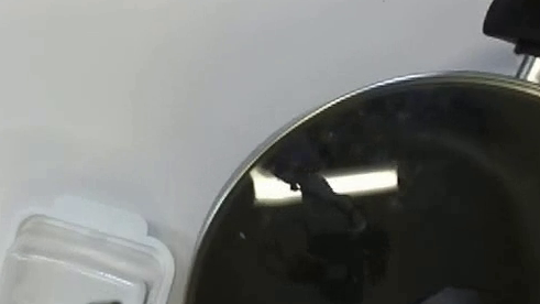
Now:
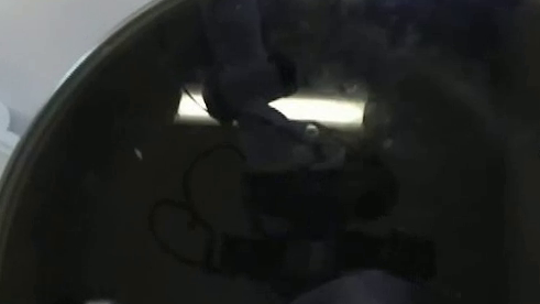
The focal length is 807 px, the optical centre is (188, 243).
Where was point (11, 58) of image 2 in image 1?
[137, 182]
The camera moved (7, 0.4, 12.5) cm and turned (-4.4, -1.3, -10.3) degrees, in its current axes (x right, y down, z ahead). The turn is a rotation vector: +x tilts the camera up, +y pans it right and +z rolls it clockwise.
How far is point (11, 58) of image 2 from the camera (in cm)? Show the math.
Same point in image 1: (137, 182)
Lens distortion: small
Without the rotation = (137, 182) rotated by (4.4, 1.3, 10.3) degrees = (172, 113)
Shift in x = 172 - 11 = 161 px
Pixels from centre = 172 - 188 = -16 px
Depth = (focal length · move right - pixels from centre · move ahead) / shift = (807 · 7 - (-16) · 12.5) / 161 = (5649 - (-200)) / 161 = 5849 / 161 = 36.3 cm
